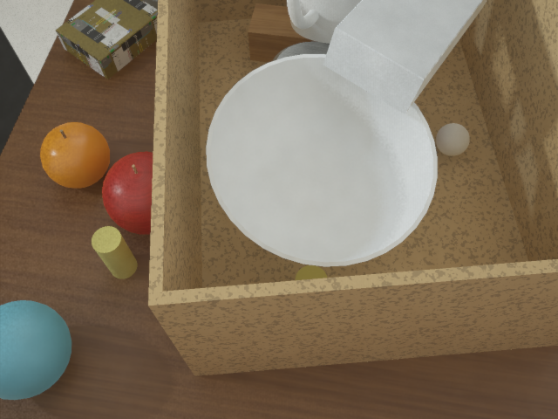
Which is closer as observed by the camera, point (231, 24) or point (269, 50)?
point (269, 50)

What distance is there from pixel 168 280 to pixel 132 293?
17.4 centimetres

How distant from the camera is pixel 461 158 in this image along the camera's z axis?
55.4 centimetres

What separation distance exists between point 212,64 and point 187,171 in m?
0.201

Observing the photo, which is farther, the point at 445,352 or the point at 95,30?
the point at 95,30

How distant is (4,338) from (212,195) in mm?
214

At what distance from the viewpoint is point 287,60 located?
0.432 metres

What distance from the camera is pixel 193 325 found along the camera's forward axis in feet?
1.146

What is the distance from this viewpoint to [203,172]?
553 millimetres

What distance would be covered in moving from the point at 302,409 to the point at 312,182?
177 mm

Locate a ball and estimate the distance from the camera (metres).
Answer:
(31, 348), 0.410 metres

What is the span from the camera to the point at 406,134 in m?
0.433

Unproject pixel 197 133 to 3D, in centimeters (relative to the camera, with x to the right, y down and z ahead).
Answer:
(-7.8, -7.3, 55.2)

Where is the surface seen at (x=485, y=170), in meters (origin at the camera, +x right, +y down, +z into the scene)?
(0.196, -0.037, 0.547)

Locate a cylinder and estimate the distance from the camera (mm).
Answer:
[114, 252], 461 mm

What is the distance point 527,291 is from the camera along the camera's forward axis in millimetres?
343

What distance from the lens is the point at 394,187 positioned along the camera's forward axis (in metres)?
0.428

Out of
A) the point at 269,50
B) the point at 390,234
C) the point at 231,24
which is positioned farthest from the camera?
the point at 231,24

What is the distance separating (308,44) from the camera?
1.614ft
